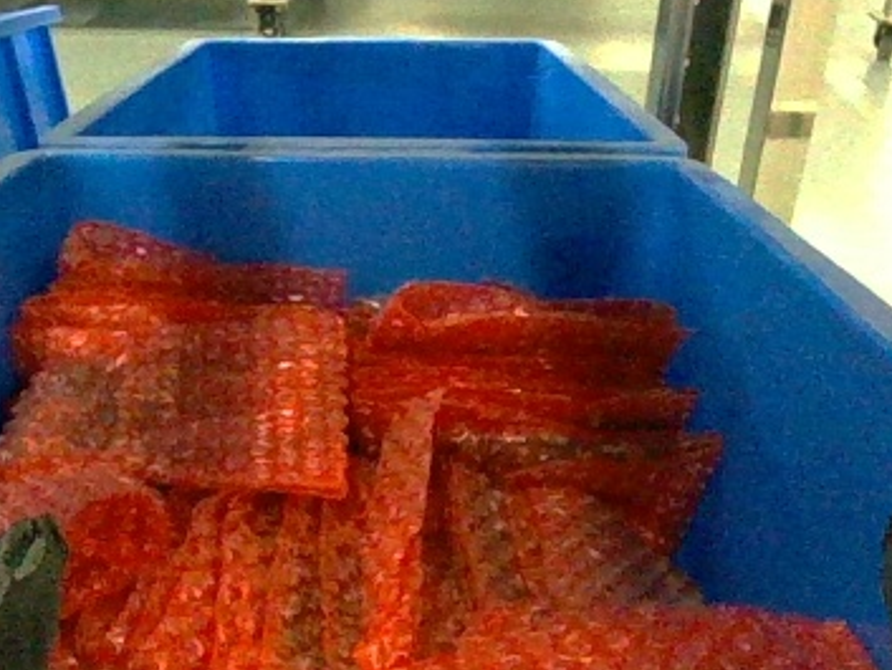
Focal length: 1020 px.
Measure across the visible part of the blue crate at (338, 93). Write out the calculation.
True size ≈ 35.5 cm
Edge pixels: (120, 90), (631, 99)
Apparent size = √((631 - 120)² + (99 - 90)²) = 511 px
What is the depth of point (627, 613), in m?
0.285
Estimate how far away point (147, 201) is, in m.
0.526
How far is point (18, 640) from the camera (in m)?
0.089
